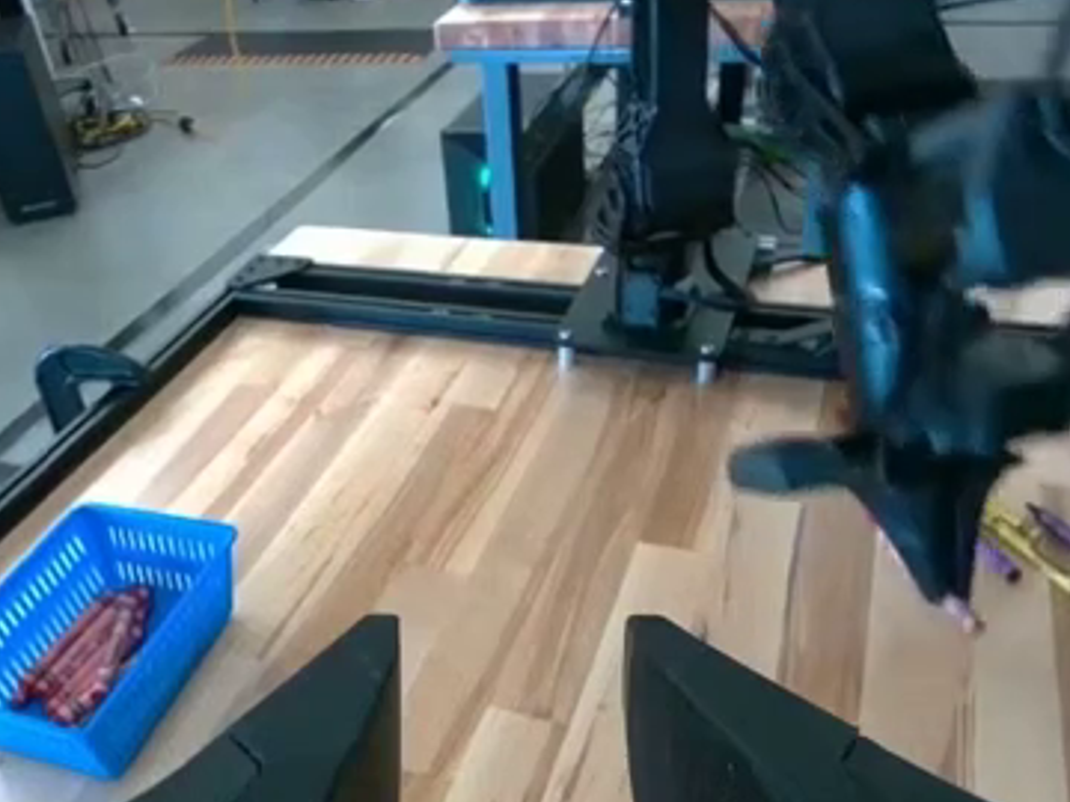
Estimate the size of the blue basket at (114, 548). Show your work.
Actual size: about 15.1 cm
Edge pixels: (5, 747), (164, 518)
Apparent size = sqrt((164 - 5)^2 + (747 - 518)^2) = 279 px
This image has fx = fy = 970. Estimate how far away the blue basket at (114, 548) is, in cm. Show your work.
Distance from the camera = focal length * actual size / apparent size = 970 * 15.1 / 279 = 52.5 cm
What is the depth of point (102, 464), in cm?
71.4
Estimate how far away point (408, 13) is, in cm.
528.8
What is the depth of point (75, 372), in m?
0.769
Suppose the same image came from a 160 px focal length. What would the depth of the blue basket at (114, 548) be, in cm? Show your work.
Distance from the camera = focal length * actual size / apparent size = 160 * 15.1 / 279 = 8.7 cm
